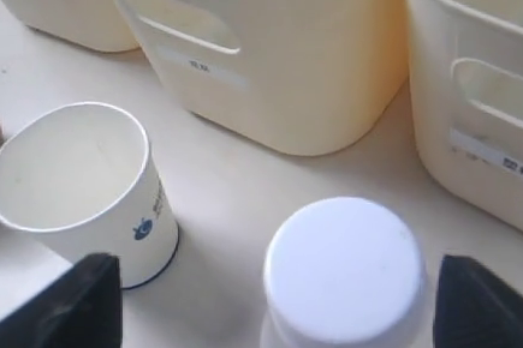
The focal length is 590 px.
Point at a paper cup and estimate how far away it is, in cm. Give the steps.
Location: (83, 187)
Opposite edges: (11, 138), (178, 231)
Apparent span = sqrt((178 - 11)^2 + (231 - 138)^2) = 191 px
Physical span: about 9.6 cm
Distance = focal length * physical span / apparent span = 590 * 9.6 / 191 = 29.7 cm
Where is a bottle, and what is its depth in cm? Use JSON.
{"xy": [346, 285], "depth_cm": 13.7}
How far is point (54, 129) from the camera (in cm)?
29.6
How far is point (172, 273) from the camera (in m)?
0.32
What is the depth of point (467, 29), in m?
0.21
